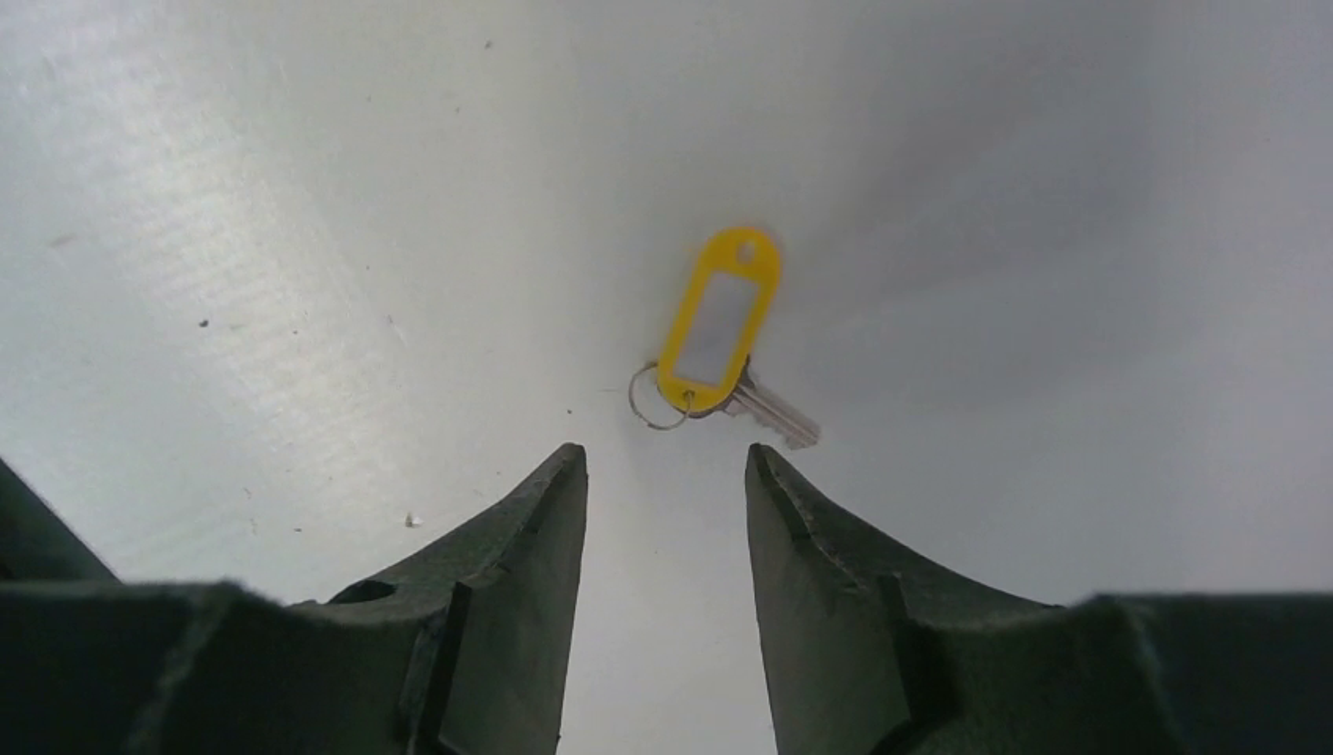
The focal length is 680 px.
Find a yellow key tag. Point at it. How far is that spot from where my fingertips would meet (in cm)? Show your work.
Where the fingertips would meet: pixel (664, 456), depth ≈ 14.9 cm
Yellow key tag: pixel (738, 268), depth ≈ 17.0 cm
Ahead = object depth - fingertip depth = 17.0 - 14.9 = 2.1 cm
Right of the fingertips ≈ 1.8 cm
Down from the fingertips ≈ -4.5 cm
Distance = √(ahead² + right² + down²) = √(2.1² + 1.8² + (-4.5)²) = 5.3 cm
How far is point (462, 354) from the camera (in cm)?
16.4
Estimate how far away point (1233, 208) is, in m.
0.198
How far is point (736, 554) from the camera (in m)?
0.209
